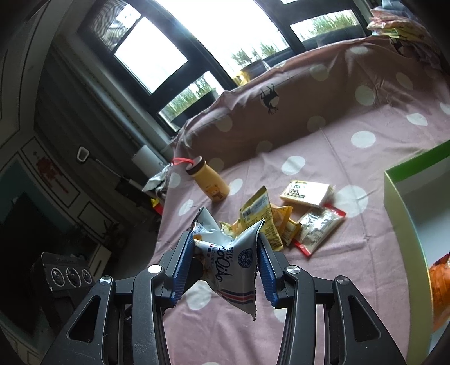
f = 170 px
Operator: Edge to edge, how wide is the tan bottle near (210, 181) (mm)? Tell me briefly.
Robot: The tan bottle near (210, 181) is roughly 63 millimetres across.
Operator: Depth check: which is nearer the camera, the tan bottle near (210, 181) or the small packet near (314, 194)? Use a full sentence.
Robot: Depth-wise, of the tan bottle near (210, 181) and the small packet near (314, 194), the nearer is the small packet.
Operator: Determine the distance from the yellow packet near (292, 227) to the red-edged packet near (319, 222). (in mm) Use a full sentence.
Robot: Measured in 3D, the distance from the yellow packet near (292, 227) to the red-edged packet near (319, 222) is 47 millimetres.
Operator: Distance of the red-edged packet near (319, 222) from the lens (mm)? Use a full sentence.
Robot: From the viewpoint of this photo, the red-edged packet near (319, 222) is 251 millimetres away.
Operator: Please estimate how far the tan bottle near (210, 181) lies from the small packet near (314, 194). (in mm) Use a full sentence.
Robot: distance from the tan bottle near (210, 181) to the small packet near (314, 194) is roughly 284 millimetres
